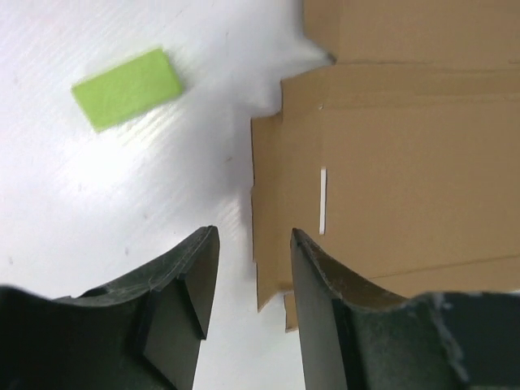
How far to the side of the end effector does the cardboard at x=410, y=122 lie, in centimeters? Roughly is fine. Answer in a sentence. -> I need to move sideways to line up with the cardboard at x=410, y=122, and the move is 11 centimetres right.
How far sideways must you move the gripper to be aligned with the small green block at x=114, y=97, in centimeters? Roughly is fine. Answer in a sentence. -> The lateral offset of the small green block at x=114, y=97 from the gripper fingertips is 7 centimetres left.
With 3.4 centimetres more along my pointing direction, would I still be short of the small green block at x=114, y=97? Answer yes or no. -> yes
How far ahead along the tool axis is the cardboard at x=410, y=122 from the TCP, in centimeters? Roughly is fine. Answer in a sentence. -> In the gripper's forward direction, the gap from the tips to the cardboard at x=410, y=122 measures 10 centimetres.
